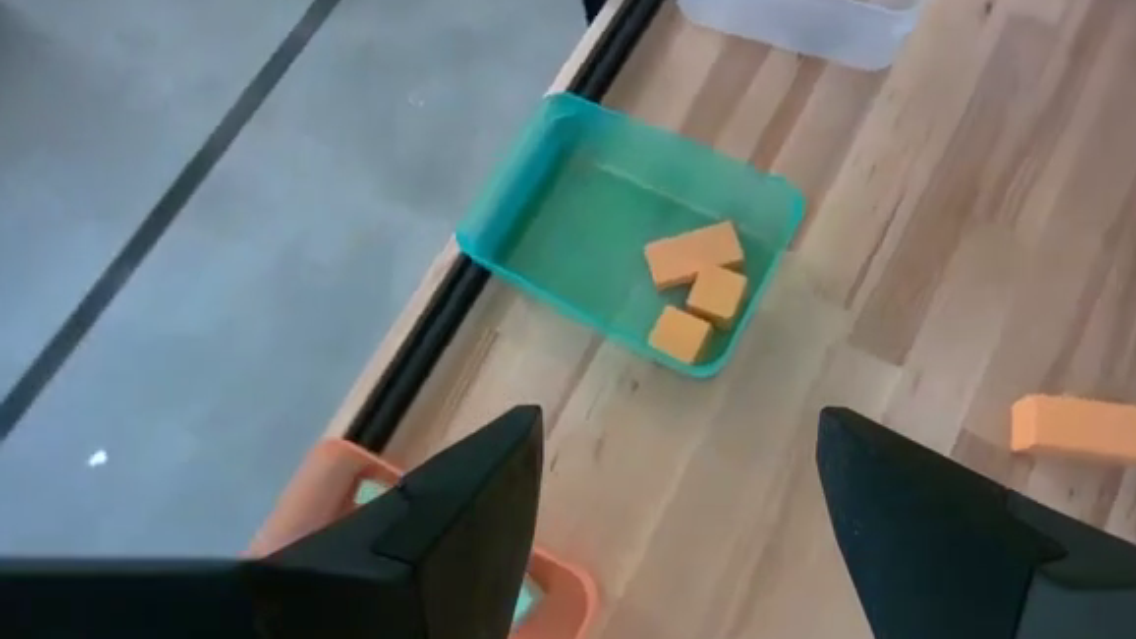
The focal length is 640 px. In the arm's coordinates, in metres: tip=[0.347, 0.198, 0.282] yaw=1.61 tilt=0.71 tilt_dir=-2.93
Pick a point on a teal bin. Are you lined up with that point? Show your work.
Teal bin: pixel (592, 205)
Where the gripper would land if lowered straight down: (726, 527)
Offset right in the image: about -0.083 m
Offset up in the image: about 0.219 m
Image right, in the arm's axes = (cos(yaw), sin(yaw)) = (cos(1.61), sin(1.61)) = (-0.039, 0.999)
Image up, in the arm's axes = (-sin(yaw), cos(yaw)) = (-0.999, -0.039)
Move = offset right * image right + offset up * image up = -0.083 * (-0.039, 0.999) + 0.219 * (-0.999, -0.039) = (-0.216, -0.091) m
Goal = tip + move = (0.347, 0.198) + (-0.216, -0.091) = (0.131, 0.107) m
Distance to move = sqrt((-0.216)^2 + (-0.091)^2) = 0.234 m
Lined up (within 0.02 m)? 0.234 >= 0.02, so no
